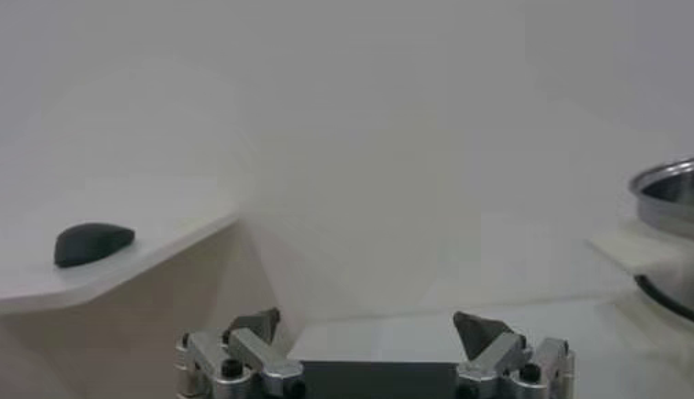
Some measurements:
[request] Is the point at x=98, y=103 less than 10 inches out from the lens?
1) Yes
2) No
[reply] 2) No
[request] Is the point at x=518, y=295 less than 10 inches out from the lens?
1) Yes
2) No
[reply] 2) No
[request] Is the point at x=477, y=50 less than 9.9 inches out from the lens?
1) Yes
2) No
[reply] 2) No
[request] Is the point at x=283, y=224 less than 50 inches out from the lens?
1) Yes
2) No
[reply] 1) Yes
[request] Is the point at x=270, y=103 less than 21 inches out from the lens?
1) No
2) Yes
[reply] 1) No
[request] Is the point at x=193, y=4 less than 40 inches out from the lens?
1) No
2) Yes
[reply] 2) Yes
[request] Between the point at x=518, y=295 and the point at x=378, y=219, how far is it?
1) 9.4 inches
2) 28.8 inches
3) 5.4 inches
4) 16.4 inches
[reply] 1) 9.4 inches
